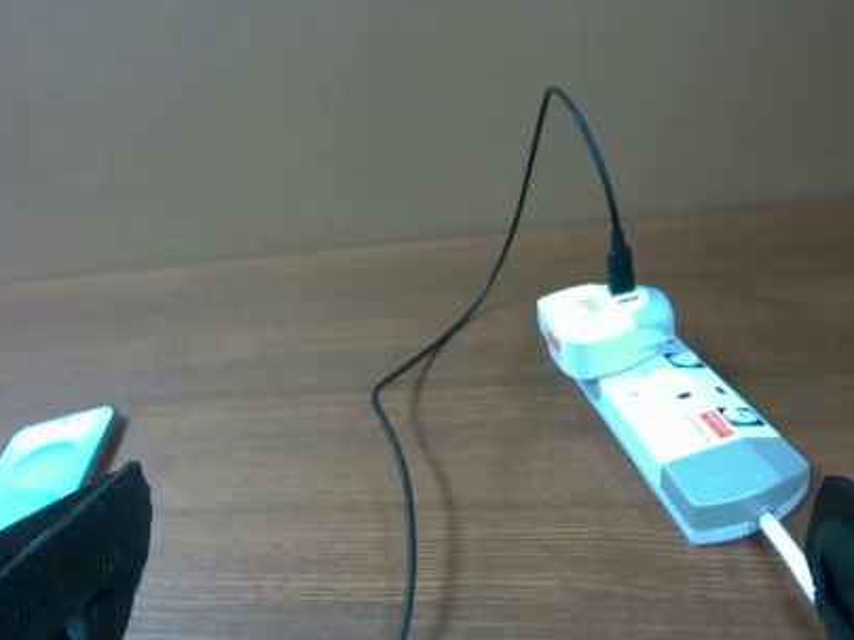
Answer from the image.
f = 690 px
The gripper must shift which way to line up with the phone seen at 47,461, left or right? -> Left.
How much farther forward along the gripper's axis is the phone seen at 47,461 than the fingertips? No need to be exact. -> 25 centimeters.
